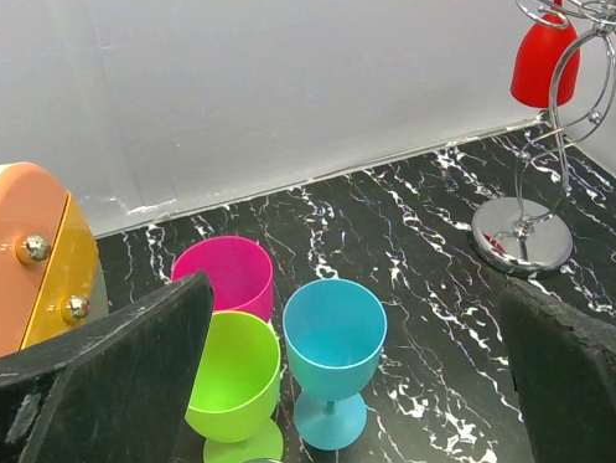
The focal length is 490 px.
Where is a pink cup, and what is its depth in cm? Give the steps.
Location: (237, 266)
Opposite edges: (174, 263), (272, 282)
Apparent span = √((272 - 174)² + (282 - 263)²) = 100 px
True span ≈ 8.4 cm
Distance from the camera = focal length × true span / apparent span = 490 × 8.4 / 100 = 41.2 cm
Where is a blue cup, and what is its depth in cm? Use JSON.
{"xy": [334, 318], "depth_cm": 43.0}
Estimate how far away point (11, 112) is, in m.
0.533
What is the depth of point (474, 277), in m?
0.641
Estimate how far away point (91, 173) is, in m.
0.618
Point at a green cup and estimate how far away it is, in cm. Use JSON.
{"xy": [242, 356], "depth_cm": 38.8}
